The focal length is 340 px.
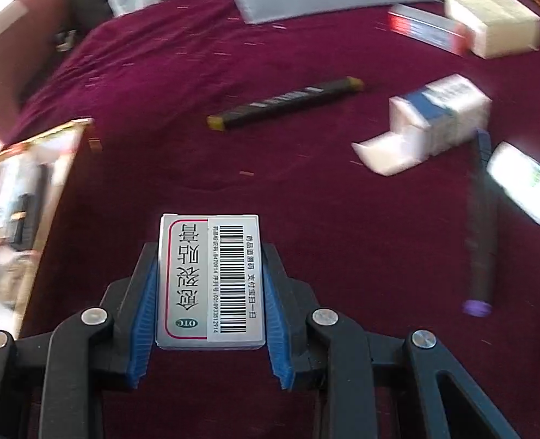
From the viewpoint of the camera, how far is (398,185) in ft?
0.79

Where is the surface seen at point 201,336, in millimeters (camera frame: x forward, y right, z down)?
(97, -20, 36)

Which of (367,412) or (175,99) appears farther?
(175,99)

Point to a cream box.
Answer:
(494, 22)

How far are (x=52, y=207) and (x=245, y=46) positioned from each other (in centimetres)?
31.0

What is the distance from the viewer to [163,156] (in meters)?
0.32

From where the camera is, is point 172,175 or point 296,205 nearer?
point 296,205

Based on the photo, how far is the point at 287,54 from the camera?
1.198 ft

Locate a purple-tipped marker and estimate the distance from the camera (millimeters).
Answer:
(480, 226), 192 millimeters

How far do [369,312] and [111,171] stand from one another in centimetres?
28.6

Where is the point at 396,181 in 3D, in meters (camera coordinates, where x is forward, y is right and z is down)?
(0.242, 0.097, -0.025)

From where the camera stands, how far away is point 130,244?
26.9cm

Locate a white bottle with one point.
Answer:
(527, 183)

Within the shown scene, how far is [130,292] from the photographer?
87mm

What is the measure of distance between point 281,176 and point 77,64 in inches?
20.99

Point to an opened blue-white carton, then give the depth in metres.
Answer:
(426, 123), 0.220 metres

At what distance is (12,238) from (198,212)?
21.7 centimetres

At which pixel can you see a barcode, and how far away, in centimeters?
(232,280), 10.7 centimeters

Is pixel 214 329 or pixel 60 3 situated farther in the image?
pixel 60 3

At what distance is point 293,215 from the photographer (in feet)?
0.82

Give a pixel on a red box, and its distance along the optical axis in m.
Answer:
[426, 28], 0.301 m

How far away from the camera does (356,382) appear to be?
6.4cm

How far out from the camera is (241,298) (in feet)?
0.34
